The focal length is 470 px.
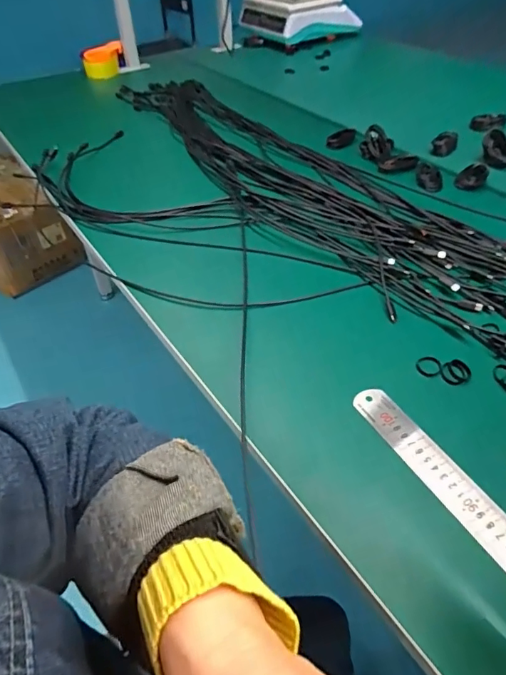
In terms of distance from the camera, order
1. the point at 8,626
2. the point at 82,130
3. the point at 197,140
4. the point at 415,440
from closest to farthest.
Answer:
the point at 8,626, the point at 415,440, the point at 197,140, the point at 82,130

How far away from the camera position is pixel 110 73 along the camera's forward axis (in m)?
1.469

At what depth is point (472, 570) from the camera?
35.9cm

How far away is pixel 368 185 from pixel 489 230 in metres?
0.219

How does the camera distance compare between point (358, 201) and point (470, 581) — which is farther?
point (358, 201)

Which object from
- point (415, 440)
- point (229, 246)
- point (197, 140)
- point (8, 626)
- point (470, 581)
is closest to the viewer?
point (8, 626)

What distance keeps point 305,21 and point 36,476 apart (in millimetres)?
1735

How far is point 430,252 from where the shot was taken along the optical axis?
2.090 feet

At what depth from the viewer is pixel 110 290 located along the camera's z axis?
192.6 cm

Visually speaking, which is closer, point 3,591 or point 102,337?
point 3,591

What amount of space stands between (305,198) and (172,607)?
0.711 metres

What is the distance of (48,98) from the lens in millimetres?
1417

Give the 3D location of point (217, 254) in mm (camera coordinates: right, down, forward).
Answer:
(-53, -124, 696)

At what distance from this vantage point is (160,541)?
7.93 inches

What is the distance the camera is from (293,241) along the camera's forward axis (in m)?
0.692

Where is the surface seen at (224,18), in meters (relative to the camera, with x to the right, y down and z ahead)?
(-0.087, -0.966, 1.413)

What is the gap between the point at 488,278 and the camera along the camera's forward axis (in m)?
0.606

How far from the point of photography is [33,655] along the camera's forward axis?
6.87 inches

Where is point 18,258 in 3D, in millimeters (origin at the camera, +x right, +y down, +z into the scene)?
(-986, -331, 1958)

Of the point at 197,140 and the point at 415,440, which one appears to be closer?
the point at 415,440

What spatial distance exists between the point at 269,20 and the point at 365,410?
1691mm

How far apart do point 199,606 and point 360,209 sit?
674mm

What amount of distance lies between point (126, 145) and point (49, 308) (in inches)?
48.82
